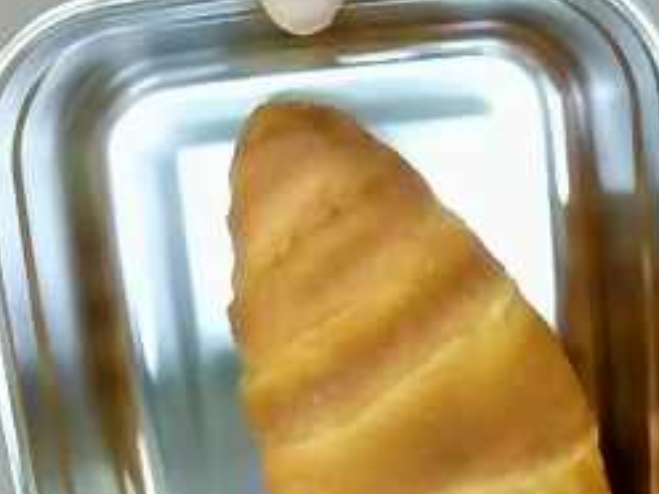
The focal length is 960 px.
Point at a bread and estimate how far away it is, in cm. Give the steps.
Position in the image: (418, 412)
Edges: (259, 441), (562, 351)
Size in the image = √((562 - 259)² + (441 - 351)²) = 316 px
True size ≈ 6.3 cm
Depth = focal length × true size / size in the image = 960 × 6.3 / 316 = 19.1 cm
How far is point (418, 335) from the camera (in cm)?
18.0
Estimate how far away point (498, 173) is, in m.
0.212
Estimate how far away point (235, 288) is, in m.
0.193
